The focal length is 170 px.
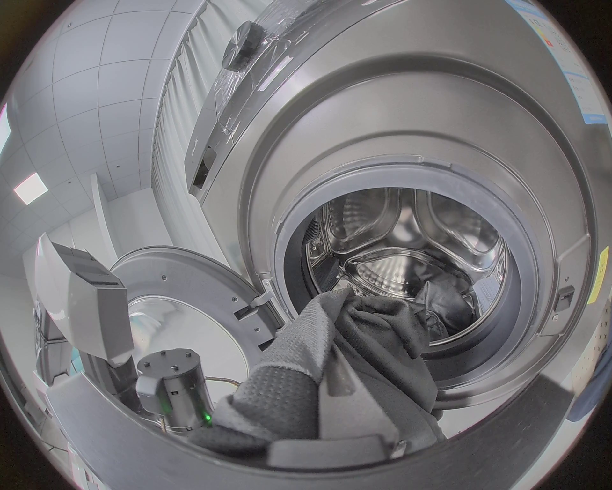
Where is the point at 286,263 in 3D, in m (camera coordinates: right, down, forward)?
(-0.028, 0.026, 0.228)

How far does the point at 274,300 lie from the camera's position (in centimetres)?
28.5

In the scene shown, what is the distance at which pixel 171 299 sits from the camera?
22.6cm

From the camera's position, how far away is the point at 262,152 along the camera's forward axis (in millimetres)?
159

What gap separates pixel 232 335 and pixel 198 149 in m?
0.320

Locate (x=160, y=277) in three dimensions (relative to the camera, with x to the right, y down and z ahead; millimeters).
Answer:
(-246, 55, 219)

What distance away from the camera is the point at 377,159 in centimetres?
10.3

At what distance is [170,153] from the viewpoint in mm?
1518

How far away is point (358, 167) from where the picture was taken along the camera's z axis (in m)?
0.114

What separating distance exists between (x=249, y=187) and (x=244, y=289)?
16.8 centimetres

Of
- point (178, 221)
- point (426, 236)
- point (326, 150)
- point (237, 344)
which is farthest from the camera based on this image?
point (178, 221)

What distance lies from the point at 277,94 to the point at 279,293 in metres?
0.265

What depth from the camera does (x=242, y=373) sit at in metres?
0.261

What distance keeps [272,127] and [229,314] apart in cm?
27.4

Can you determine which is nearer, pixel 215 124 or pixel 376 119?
pixel 376 119

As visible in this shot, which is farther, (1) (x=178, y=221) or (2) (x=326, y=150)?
(1) (x=178, y=221)

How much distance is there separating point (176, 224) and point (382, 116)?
3073 mm

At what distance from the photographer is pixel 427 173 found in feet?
0.282

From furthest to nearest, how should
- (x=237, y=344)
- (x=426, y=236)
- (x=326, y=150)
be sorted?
(x=426, y=236) → (x=237, y=344) → (x=326, y=150)

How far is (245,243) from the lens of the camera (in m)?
0.263

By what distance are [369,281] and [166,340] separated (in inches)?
21.97

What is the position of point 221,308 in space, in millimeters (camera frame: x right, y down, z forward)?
(-142, 106, 246)

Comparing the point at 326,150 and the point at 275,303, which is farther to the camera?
the point at 275,303
